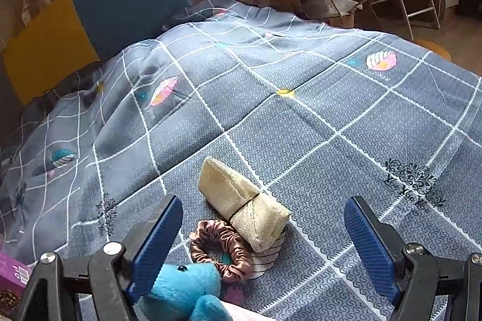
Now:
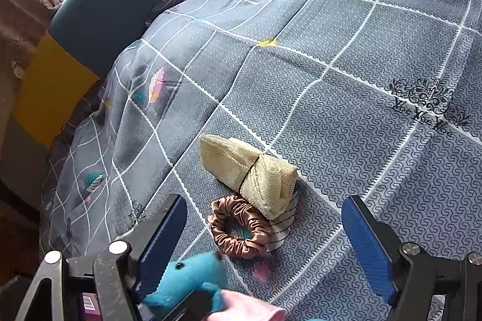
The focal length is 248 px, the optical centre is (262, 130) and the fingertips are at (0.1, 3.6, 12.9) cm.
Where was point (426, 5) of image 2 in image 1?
[431, 103]
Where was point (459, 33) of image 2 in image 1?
[452, 133]
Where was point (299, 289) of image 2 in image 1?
[273, 316]
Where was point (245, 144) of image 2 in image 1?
[244, 178]
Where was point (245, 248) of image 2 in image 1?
[227, 272]
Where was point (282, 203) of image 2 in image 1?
[270, 240]
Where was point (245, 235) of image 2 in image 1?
[224, 260]
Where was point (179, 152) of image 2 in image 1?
[169, 163]
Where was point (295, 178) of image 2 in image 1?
[286, 221]
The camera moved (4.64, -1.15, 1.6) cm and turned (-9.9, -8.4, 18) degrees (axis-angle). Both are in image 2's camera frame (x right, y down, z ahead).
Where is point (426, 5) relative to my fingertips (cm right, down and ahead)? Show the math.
Match in image 1: (431, 103)
Lens distortion: too large to triangulate
Depth ≈ 20.1 cm
Right of the camera ≈ 17.9 cm
Down from the camera ≈ -13.6 cm
Offset = (right, down, depth) - fingertips = (17.9, -13.6, 20.1) - (0.1, 3.6, 12.9) = (17.8, -17.2, 7.2) cm
If I closed now, would that point be between the fingertips? no
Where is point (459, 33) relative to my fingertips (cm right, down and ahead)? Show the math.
Match in image 1: (452, 133)
Lens distortion: too large to triangulate
Depth ≈ 16.8 cm
Right of the camera ≈ 18.9 cm
Down from the camera ≈ -9.3 cm
Offset = (right, down, depth) - fingertips = (18.9, -9.3, 16.8) - (0.1, 3.6, 12.9) = (18.8, -12.9, 3.9) cm
If I closed now, would that point be between the fingertips? no
